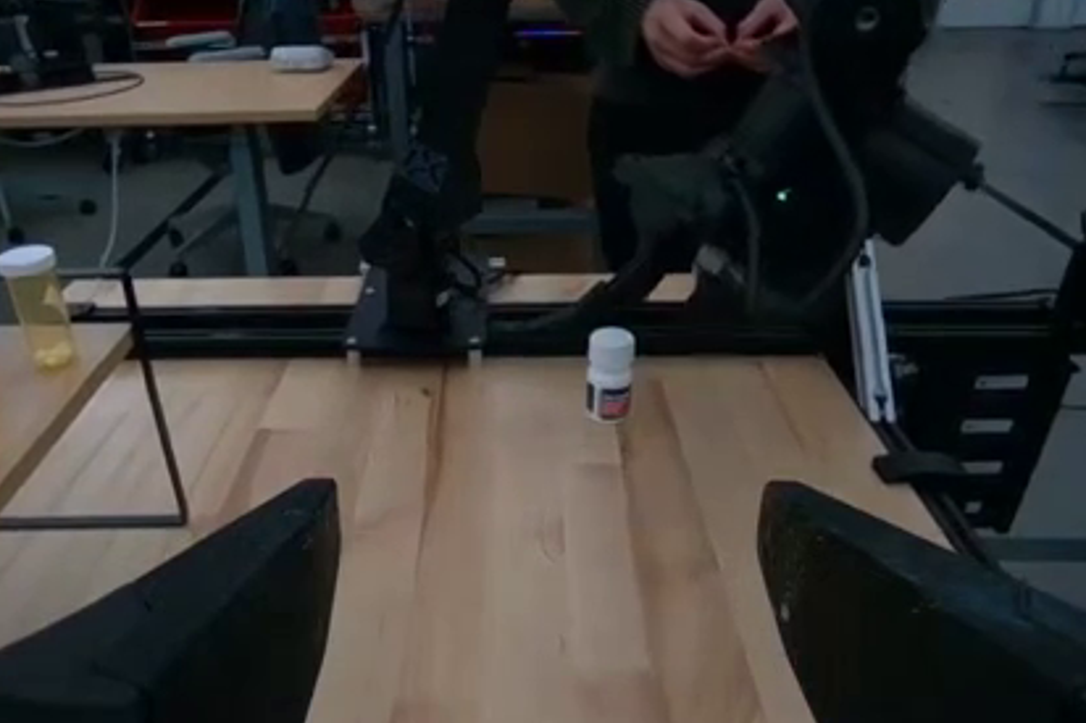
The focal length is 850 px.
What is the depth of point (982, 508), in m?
0.823
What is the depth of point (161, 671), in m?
0.061
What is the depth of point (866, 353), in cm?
69.5
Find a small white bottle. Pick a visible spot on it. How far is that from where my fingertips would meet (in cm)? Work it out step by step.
Where the fingertips would meet: pixel (565, 527), depth ≈ 11.0 cm
Small white bottle: pixel (613, 340), depth ≈ 64.3 cm
Forward = object depth − fingertip depth = 64.3 − 11.0 = 53.3 cm
Right of the fingertips ≈ 8.6 cm
Down from the fingertips ≈ -4.8 cm
Distance = √(forward² + right² + down²) = √(53.3² + 8.6² + (-4.8)²) = 54.2 cm
